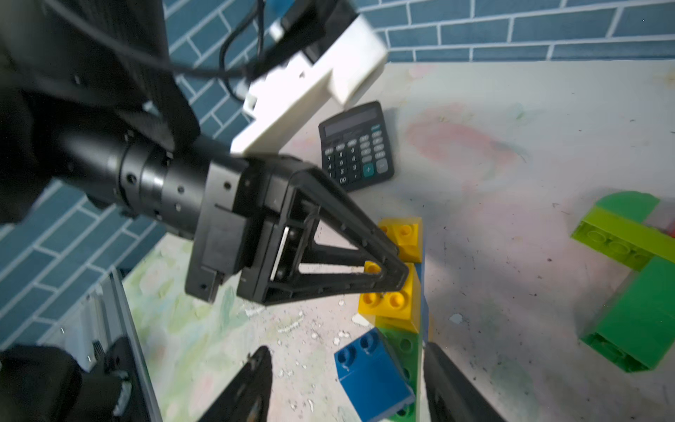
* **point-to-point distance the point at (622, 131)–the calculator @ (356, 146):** 33.1 cm
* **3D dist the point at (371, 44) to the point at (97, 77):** 12.4 cm
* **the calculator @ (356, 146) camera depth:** 40.6 cm
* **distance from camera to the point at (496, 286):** 24.6 cm
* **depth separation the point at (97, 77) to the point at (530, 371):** 9.9 cm
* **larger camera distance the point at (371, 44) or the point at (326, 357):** the point at (326, 357)
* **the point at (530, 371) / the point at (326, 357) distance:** 19.3 cm
